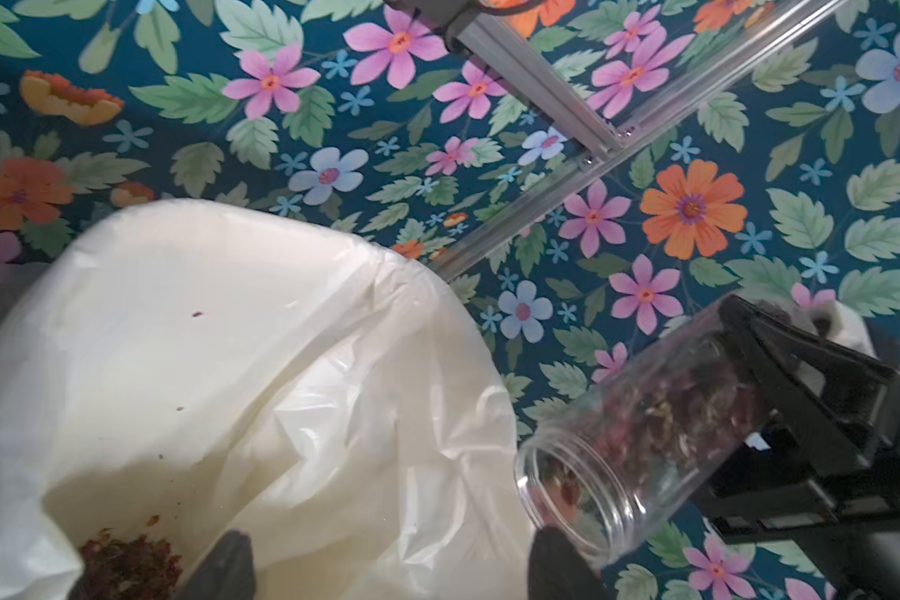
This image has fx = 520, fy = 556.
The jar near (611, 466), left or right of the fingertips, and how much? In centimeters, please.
7.9 cm right
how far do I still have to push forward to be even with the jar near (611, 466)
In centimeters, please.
7.9 cm
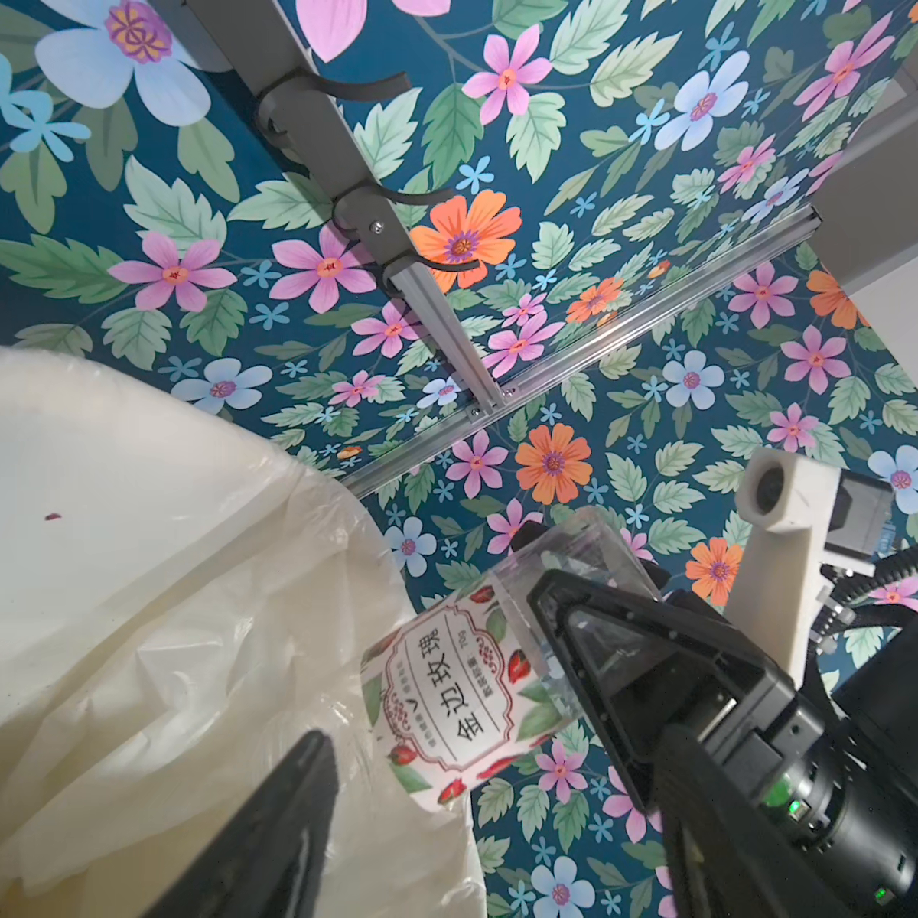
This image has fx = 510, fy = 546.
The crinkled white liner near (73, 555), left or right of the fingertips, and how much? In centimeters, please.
17.8 cm left
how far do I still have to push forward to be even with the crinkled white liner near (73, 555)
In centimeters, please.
11.0 cm
